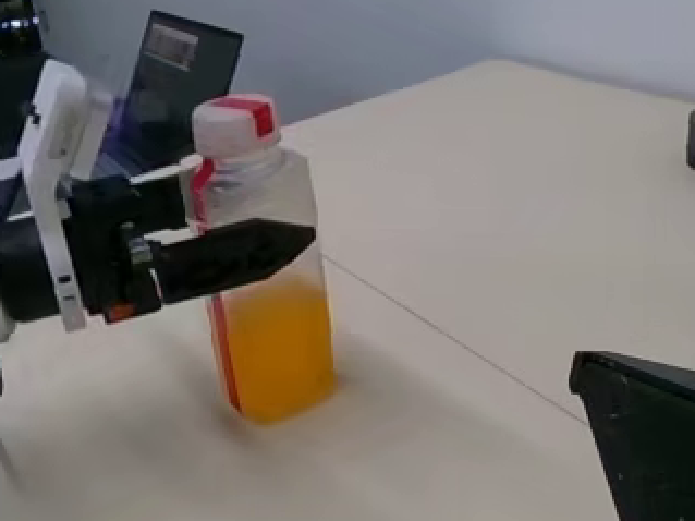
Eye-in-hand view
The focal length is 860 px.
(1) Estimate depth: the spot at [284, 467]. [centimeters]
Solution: 39.6 centimeters
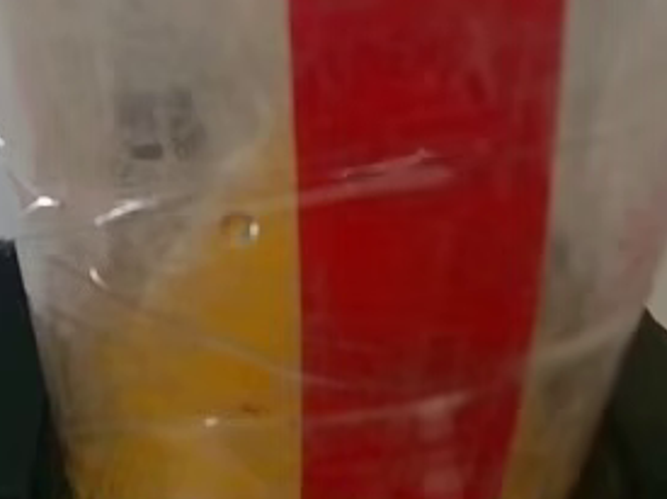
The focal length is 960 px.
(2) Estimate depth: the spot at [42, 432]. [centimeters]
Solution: 6.4 centimeters
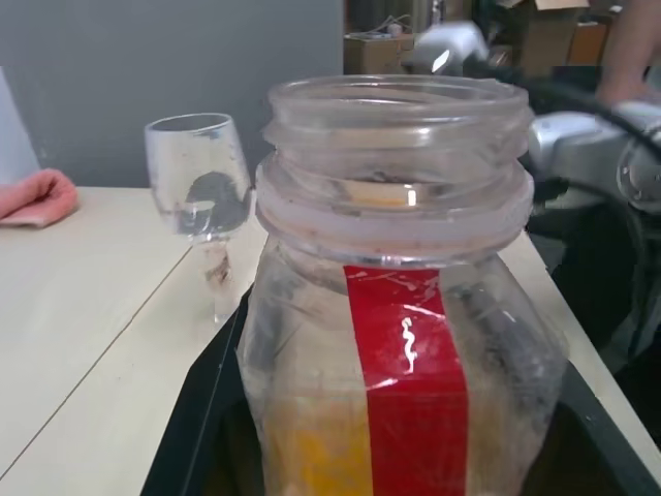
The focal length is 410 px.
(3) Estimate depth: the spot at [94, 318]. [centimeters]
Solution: 36.0 centimeters
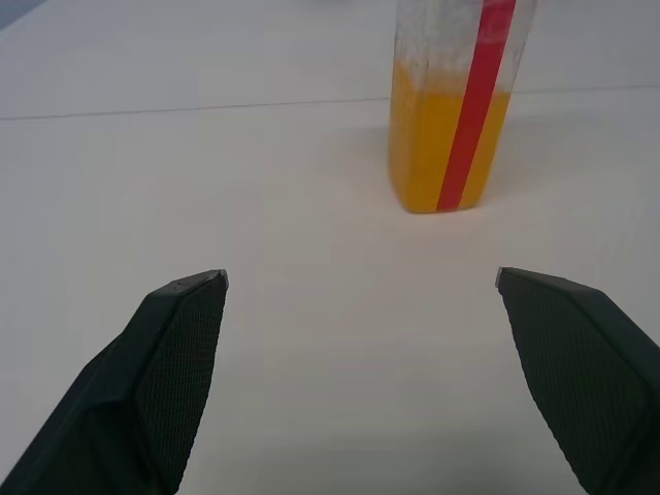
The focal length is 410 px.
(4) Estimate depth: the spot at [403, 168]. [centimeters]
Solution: 19.3 centimeters
